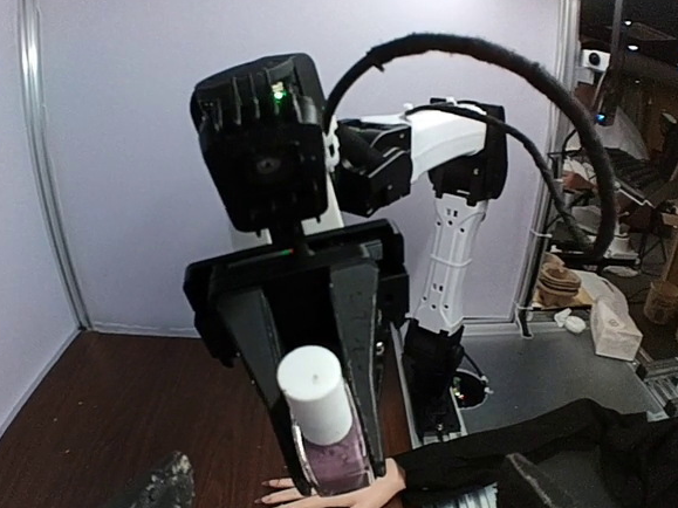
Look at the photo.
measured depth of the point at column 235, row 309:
147 mm
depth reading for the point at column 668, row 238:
3160 mm
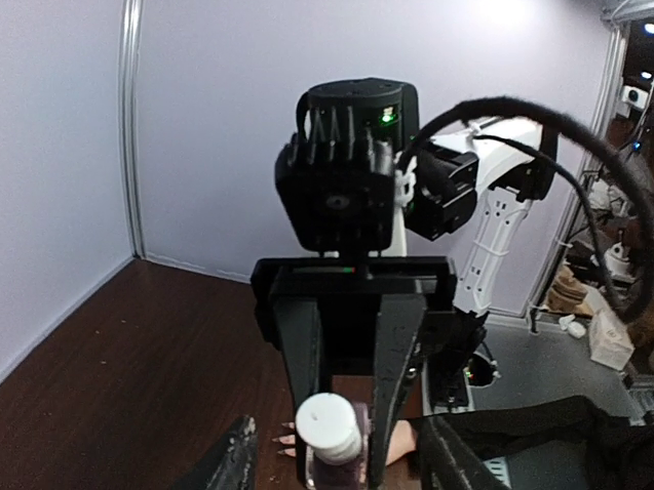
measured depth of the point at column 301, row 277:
160 mm
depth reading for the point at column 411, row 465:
402 mm
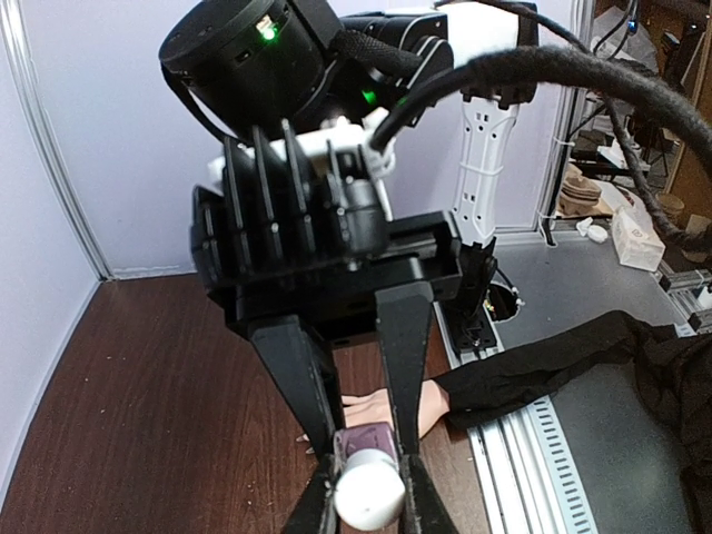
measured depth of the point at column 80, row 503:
346 mm
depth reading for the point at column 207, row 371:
529 mm
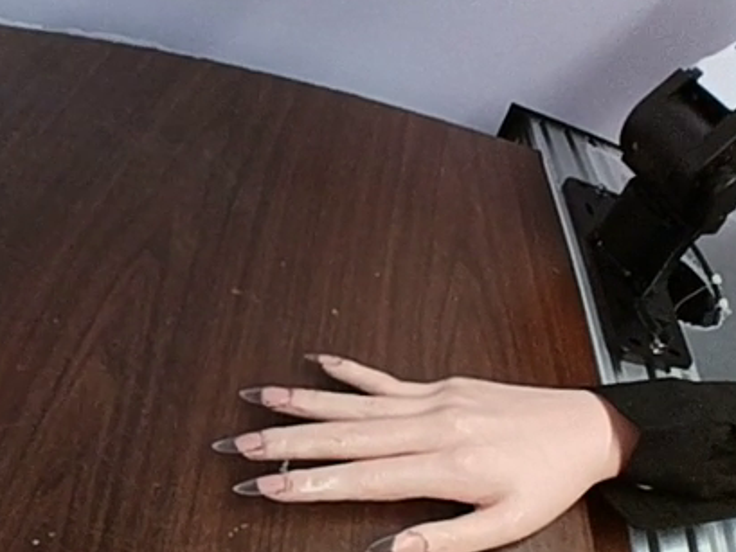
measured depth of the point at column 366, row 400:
274 mm
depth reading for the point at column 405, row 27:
533 mm
